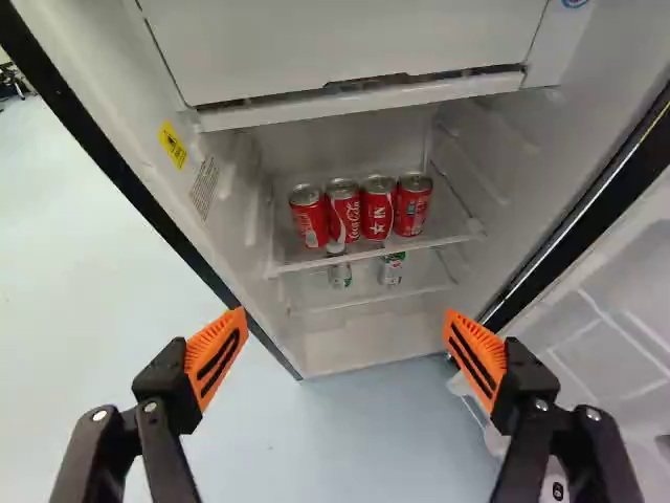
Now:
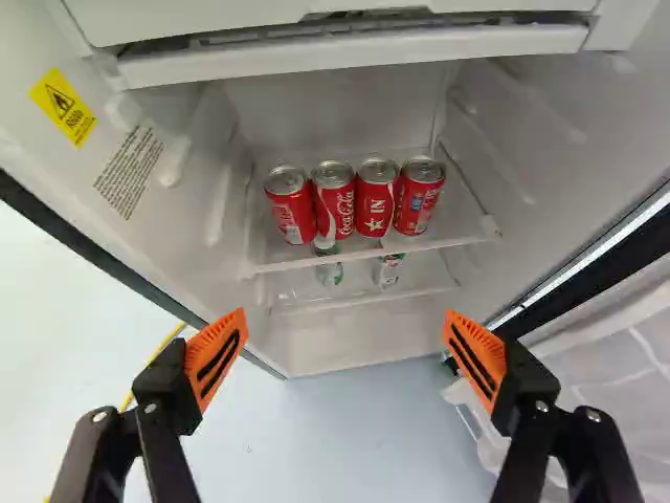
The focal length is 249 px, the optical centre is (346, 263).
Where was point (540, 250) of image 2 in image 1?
[516, 242]
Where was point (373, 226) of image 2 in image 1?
[376, 230]
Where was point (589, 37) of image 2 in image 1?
[526, 79]
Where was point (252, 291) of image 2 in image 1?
[276, 290]
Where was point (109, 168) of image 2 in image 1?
[195, 184]
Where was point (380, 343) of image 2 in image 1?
[388, 342]
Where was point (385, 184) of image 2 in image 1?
[384, 194]
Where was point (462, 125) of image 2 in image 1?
[447, 145]
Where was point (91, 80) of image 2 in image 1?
[184, 126]
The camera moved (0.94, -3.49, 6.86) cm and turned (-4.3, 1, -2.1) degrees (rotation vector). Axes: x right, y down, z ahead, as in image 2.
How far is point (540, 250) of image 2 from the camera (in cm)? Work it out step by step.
In image 1: (516, 242)
Lens distortion: small
With the camera's turn undone = (516, 242) rotated by (4.3, -1, 2.1) degrees = (512, 230)
Disparity in x = 512 - 540 = -28 px
Pixels from centre = 512 - 346 = 166 px
Depth = (focal length * move right - pixels from centre * move ahead) / disparity = (249 * 0.94 - 166 * 6.86) / (-28) = (234.06 - 1138.76) / (-28) = -904.7 / (-28) = 32.3 cm
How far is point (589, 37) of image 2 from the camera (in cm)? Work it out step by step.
In image 1: (526, 79)
Lens distortion: too large to triangulate
Depth ≈ 17.8 cm
